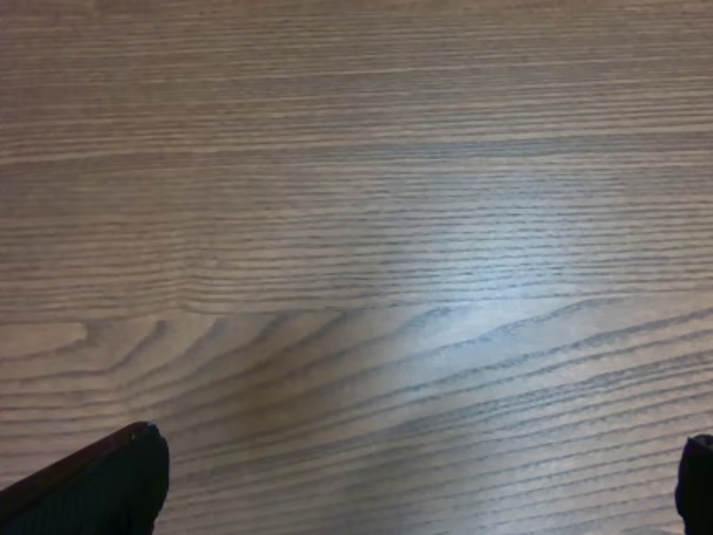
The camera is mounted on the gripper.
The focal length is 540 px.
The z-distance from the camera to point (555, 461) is 265mm.
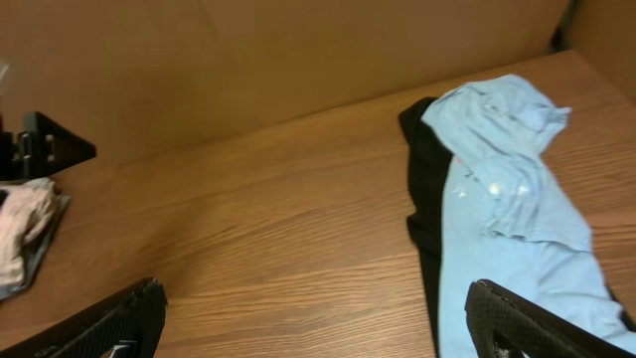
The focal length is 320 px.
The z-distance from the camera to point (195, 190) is 705mm.
